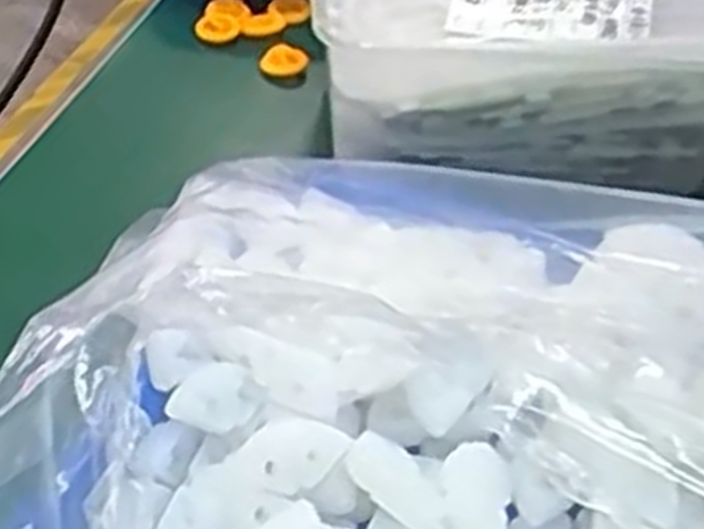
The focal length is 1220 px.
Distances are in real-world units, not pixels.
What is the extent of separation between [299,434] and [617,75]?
0.625 ft

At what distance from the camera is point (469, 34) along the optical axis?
439 millimetres

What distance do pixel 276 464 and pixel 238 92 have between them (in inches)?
10.17

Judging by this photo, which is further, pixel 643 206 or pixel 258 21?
pixel 258 21

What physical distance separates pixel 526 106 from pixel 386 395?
5.70 inches

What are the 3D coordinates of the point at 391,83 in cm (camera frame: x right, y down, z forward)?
(1.3, -6.2, 42.3)

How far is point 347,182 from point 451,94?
0.06 metres

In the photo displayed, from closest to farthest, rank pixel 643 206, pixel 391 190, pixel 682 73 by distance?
1. pixel 643 206
2. pixel 391 190
3. pixel 682 73

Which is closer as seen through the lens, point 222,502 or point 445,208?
point 222,502

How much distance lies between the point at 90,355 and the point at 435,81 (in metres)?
0.21

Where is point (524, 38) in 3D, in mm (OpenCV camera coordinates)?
(60, -79, 439)

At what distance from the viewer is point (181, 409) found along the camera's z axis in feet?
1.01

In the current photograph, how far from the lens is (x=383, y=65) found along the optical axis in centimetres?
41.8

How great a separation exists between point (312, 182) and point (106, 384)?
15.4 cm

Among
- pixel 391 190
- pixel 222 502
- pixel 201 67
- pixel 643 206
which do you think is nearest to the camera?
pixel 222 502

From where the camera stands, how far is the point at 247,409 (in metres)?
0.32

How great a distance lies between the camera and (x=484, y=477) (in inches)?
12.50

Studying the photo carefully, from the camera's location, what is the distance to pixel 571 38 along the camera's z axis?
0.43 meters

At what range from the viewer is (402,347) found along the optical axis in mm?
323

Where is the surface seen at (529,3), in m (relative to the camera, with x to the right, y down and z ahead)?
(0.063, -0.094, 0.448)

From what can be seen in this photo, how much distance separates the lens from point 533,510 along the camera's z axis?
12.45 inches

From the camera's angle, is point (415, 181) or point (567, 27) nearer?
point (415, 181)

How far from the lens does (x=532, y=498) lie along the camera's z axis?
12.44 inches
